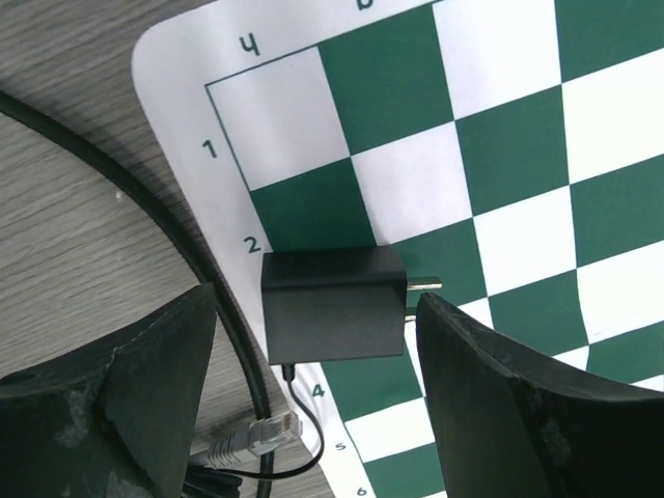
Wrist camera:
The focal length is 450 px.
For the fingers to line up with the grey plug at [253, 440], the hand should shift 2.5 cm to the left.
Right now, the black power adapter at [334, 303] is 0.8 cm from the gripper tips.
The distance from the camera to the grey plug at [253, 440] comes out to 18.8 cm.
